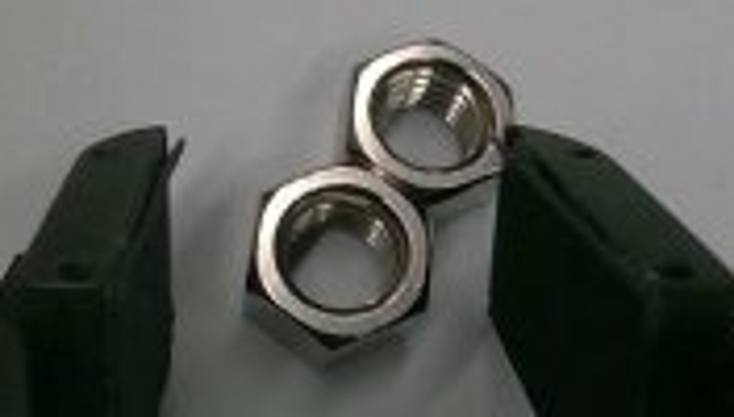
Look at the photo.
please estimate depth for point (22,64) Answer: ~12.0 centimetres.
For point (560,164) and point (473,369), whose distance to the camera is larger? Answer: Point (473,369).
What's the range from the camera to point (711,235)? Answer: ~12.7 centimetres.
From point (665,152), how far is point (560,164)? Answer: ~4.6 centimetres.
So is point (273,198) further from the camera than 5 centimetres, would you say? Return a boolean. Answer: True
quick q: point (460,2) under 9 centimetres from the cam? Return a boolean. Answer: False
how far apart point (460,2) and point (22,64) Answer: ~6.4 centimetres.
